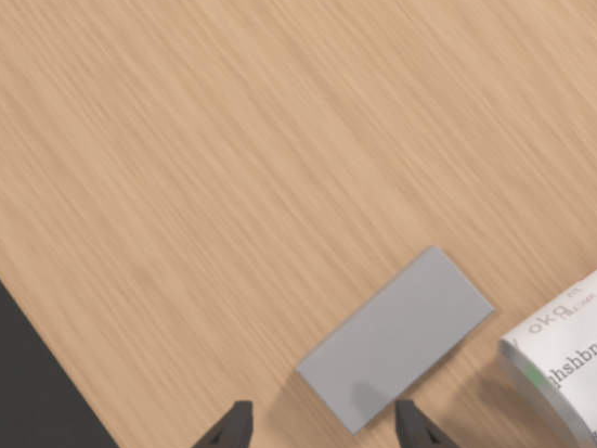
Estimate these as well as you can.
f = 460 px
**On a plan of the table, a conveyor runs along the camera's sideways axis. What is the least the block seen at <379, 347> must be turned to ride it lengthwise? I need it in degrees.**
41

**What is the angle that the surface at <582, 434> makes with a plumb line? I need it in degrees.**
42

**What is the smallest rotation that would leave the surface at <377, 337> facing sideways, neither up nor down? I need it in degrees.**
90

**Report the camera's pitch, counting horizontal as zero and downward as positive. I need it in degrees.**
84

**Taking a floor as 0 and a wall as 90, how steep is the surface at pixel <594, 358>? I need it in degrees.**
24

